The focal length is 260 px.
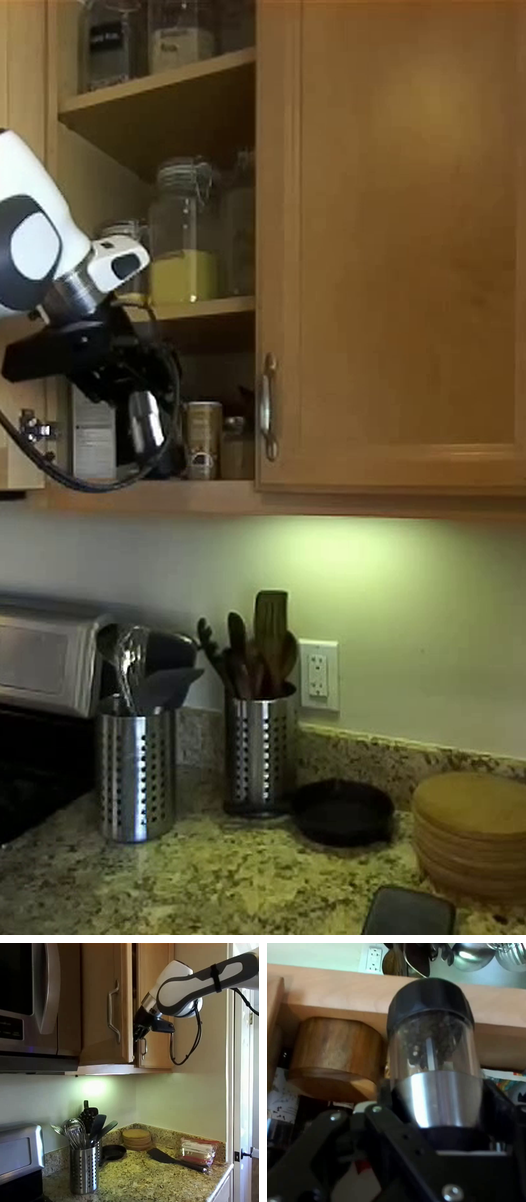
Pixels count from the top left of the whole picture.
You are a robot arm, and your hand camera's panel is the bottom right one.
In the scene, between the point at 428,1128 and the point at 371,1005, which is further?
the point at 371,1005

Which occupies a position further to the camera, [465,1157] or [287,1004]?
[287,1004]

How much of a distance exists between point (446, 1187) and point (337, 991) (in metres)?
0.21

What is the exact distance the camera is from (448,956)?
0.47m

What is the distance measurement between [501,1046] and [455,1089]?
0.18 m

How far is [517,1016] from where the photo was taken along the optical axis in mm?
242

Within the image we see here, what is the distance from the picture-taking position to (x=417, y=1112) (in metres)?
0.12

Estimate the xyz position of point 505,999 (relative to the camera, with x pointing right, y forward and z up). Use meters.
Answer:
(0.101, 0.247, 0.068)

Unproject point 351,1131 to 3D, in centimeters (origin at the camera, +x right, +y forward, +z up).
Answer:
(-2.0, 11.4, -2.6)

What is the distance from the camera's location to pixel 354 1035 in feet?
0.81

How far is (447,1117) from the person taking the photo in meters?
0.12

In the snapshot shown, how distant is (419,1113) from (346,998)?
151 millimetres

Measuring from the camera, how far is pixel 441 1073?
0.13 m

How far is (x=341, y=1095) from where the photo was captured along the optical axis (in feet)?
0.91

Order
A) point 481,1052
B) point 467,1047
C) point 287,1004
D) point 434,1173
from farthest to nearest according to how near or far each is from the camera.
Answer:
1. point 481,1052
2. point 287,1004
3. point 467,1047
4. point 434,1173

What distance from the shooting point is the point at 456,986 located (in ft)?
0.57

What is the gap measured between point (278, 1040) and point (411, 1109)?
0.21 meters
